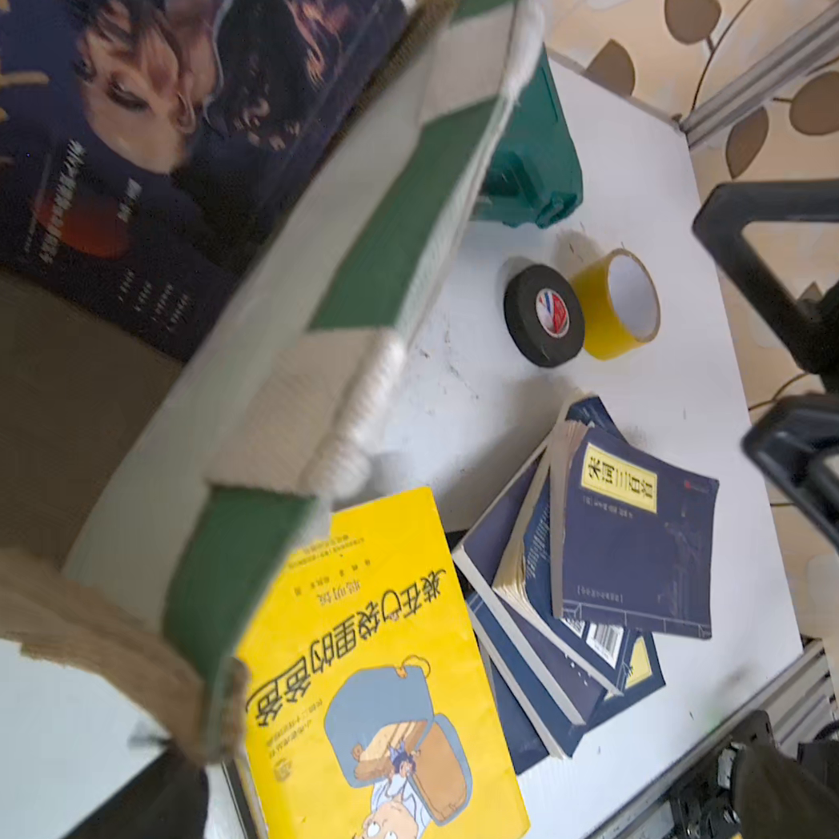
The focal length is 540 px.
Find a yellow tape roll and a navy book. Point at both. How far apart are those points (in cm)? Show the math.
Yellow tape roll: at (617, 295), depth ≈ 50.2 cm
Navy book: at (639, 505), depth ≈ 42.0 cm
Gap in the image plane ≈ 17.9 cm
Depth gap = 50.2 - 42.0 = 8.2 cm
Total distance = √(gap in the image plane² + depth gap²) = √(17.9² + 8.2²) = 19.7 cm
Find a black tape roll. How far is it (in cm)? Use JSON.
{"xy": [543, 312], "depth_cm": 47.7}
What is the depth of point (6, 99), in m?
0.194
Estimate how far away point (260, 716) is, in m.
0.257
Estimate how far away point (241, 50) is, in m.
0.183
